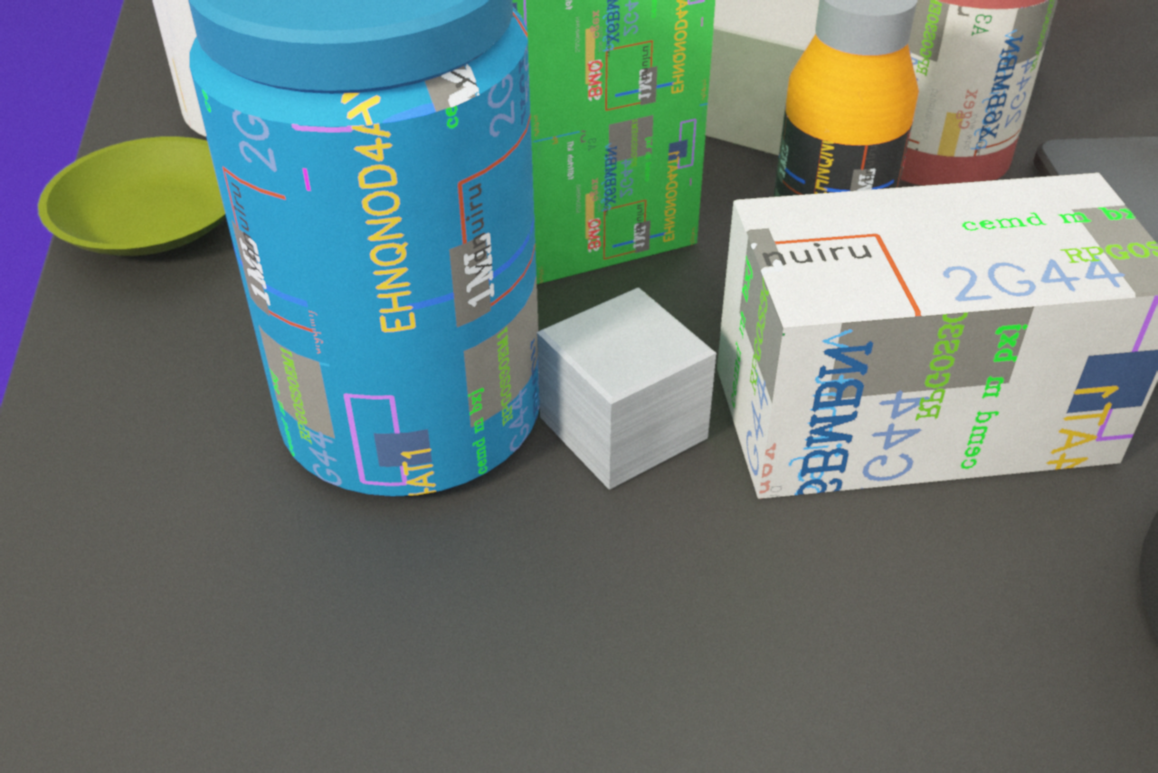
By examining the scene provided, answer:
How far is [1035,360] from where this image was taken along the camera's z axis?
0.323 m

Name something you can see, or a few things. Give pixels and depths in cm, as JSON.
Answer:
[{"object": "bowl", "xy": [135, 197], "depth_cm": 46.0}, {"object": "block", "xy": [625, 386], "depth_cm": 33.0}]

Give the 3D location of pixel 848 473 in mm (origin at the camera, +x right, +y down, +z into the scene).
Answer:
(79, 26, 346)

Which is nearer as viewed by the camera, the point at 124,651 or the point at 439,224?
the point at 439,224

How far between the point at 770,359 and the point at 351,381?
113 mm

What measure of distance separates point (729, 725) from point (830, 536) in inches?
2.77

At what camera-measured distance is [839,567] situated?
1.083ft

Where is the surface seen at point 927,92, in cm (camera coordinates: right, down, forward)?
(13.3, -11.2, 44.6)

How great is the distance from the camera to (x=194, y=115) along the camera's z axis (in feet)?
1.595

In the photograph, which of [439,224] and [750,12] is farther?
[750,12]

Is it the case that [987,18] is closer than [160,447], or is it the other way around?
[160,447]

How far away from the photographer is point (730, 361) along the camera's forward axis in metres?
0.369

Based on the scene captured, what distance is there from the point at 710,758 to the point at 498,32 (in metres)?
0.181

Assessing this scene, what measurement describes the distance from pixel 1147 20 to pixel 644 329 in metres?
0.384

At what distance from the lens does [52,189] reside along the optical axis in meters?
0.446

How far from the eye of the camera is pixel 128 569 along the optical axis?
330mm

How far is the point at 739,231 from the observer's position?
1.122ft

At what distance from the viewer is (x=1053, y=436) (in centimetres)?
34.6
